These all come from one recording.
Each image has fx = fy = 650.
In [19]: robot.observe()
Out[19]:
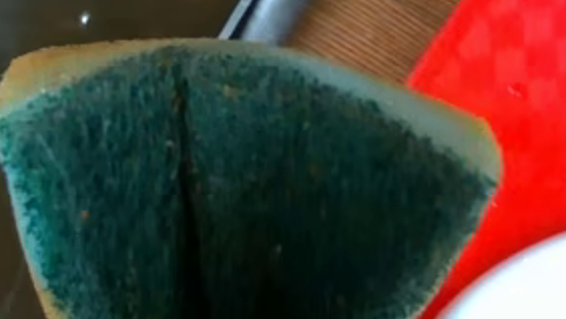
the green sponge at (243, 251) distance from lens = 7.1 cm
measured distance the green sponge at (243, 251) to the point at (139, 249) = 1.1 cm
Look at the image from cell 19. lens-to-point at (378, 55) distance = 23.4 cm
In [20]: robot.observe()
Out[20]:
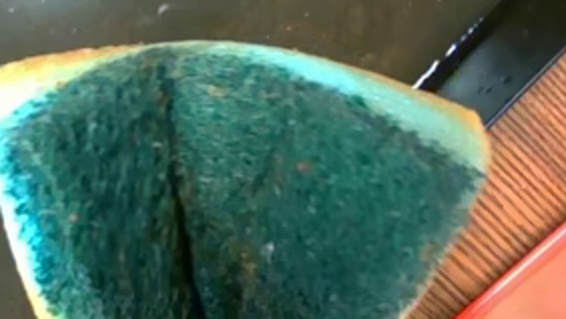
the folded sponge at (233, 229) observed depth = 7.3 cm
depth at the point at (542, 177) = 20.7 cm
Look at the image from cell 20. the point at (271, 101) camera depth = 7.2 cm
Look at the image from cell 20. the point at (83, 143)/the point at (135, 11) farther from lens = The point at (135, 11)
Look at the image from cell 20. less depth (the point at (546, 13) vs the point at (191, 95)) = The point at (191, 95)
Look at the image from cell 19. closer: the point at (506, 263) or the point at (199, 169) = The point at (199, 169)
